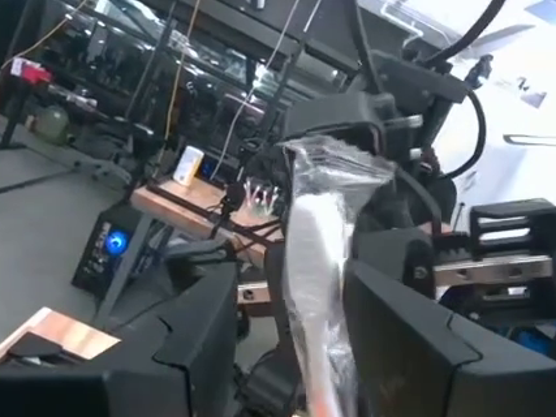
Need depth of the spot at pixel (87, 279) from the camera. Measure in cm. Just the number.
231.4

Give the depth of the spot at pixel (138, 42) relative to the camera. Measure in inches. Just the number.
166.8

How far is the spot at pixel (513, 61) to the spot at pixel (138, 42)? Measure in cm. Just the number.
377.4

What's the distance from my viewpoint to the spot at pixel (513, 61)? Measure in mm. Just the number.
4259

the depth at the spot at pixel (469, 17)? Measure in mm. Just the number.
3926

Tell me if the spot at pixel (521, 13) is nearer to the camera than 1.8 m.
no

